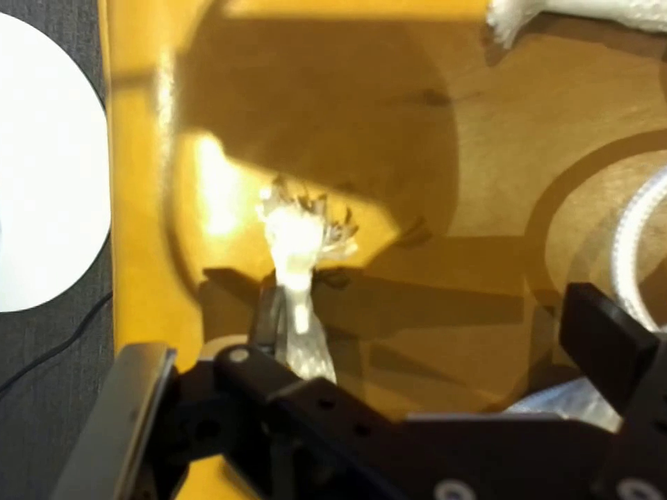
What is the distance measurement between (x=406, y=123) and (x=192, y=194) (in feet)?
0.255

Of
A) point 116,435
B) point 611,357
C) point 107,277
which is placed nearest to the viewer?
point 116,435

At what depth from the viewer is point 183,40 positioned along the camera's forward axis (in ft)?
0.559

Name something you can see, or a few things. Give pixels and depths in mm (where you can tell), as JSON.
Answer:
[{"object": "thin looped white cord", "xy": [627, 242]}, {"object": "glossy tan leather seat", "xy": [135, 173], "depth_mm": 179}]

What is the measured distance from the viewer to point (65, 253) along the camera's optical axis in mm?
1036

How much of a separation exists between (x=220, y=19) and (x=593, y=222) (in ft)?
0.461

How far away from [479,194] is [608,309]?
56 mm

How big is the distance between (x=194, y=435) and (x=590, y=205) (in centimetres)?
14.0

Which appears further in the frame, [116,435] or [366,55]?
[366,55]

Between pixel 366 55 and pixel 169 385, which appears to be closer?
pixel 169 385

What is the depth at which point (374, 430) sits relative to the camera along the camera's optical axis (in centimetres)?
8.3

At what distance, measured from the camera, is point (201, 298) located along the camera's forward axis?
0.612 ft

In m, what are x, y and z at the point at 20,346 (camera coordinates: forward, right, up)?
(1.095, -0.671, -0.207)

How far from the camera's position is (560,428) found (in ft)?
0.298

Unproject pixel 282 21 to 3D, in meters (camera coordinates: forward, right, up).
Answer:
(0.169, -0.017, 0.076)

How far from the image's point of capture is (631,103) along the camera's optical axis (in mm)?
161

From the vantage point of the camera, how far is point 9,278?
107.2 cm

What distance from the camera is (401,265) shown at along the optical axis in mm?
179
